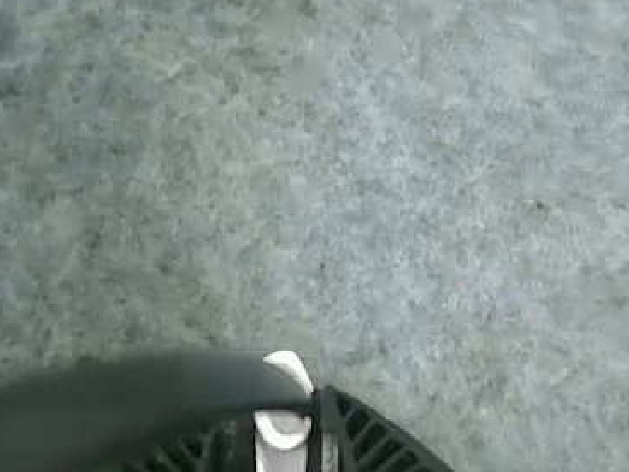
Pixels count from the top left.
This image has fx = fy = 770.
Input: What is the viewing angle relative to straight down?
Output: 23°
